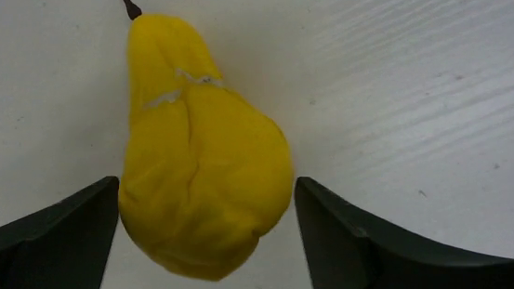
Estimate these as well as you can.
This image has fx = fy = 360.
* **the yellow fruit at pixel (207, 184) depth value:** 11.1 cm
